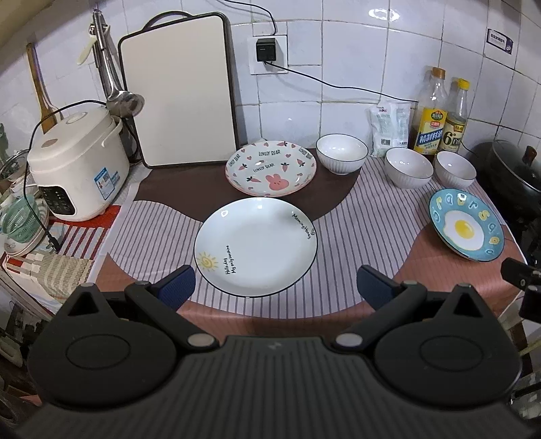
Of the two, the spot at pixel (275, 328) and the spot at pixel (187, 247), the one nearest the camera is the spot at pixel (275, 328).
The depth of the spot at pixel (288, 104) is 23.2 inches.
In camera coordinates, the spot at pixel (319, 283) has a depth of 15.3 inches.
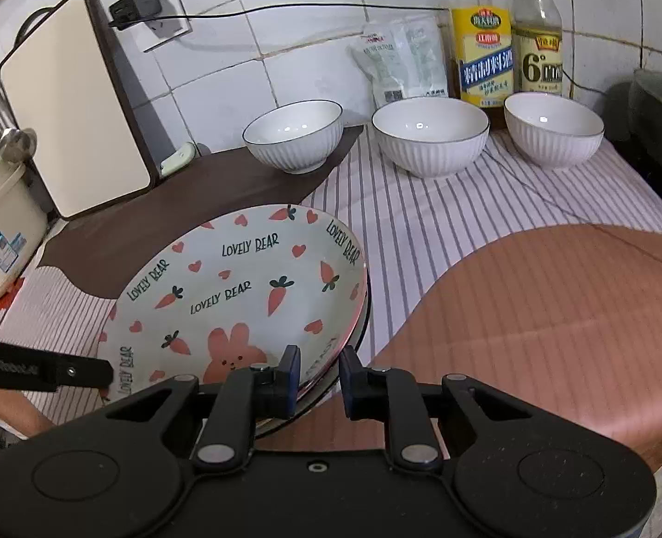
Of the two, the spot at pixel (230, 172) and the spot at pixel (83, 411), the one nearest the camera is the spot at pixel (83, 411).
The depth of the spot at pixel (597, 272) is 8.6 inches.
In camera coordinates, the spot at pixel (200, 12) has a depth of 13.6 inches.
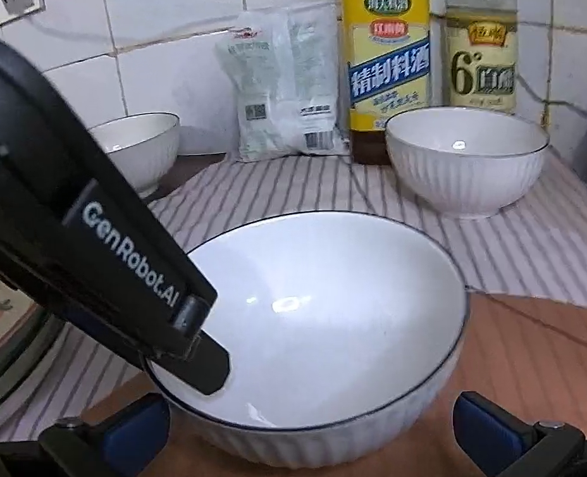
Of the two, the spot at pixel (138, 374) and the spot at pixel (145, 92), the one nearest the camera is the spot at pixel (138, 374).
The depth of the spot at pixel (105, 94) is 19.5 inches.
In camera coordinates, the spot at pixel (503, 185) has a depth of 11.2 inches.
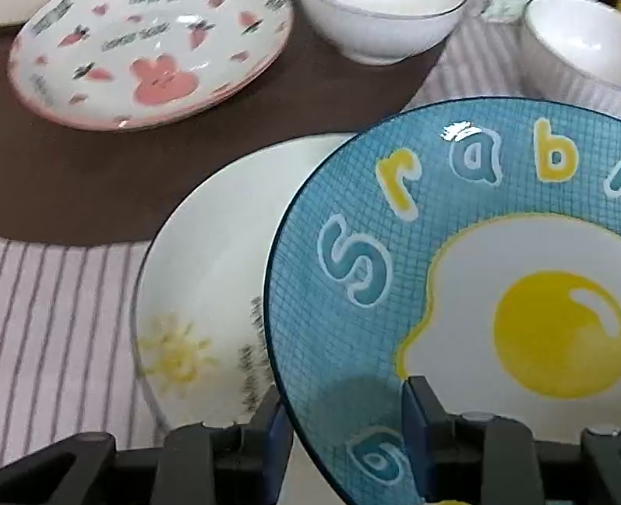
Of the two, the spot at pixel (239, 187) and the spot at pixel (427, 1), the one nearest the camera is the spot at pixel (239, 187).
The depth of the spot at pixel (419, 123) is 8.9 inches.
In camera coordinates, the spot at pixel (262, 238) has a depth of 12.1 inches.
